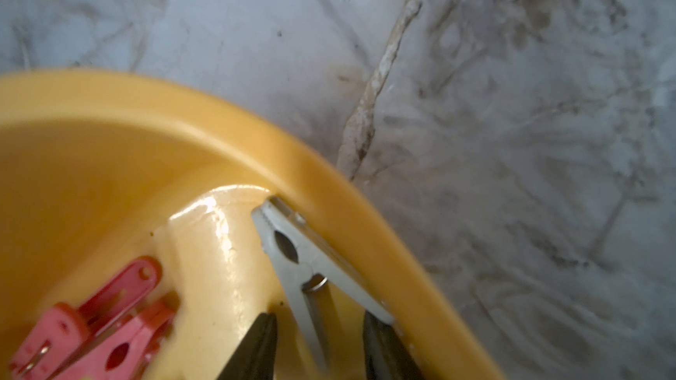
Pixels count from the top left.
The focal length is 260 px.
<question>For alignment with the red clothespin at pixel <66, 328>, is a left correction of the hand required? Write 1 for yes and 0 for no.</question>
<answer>1</answer>
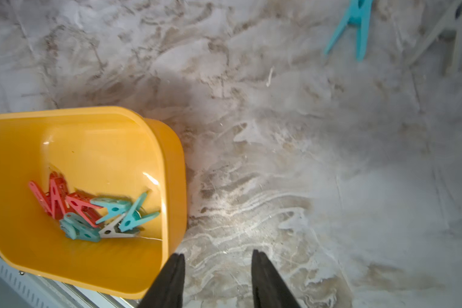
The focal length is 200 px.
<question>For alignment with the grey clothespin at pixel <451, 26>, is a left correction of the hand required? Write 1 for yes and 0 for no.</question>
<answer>0</answer>
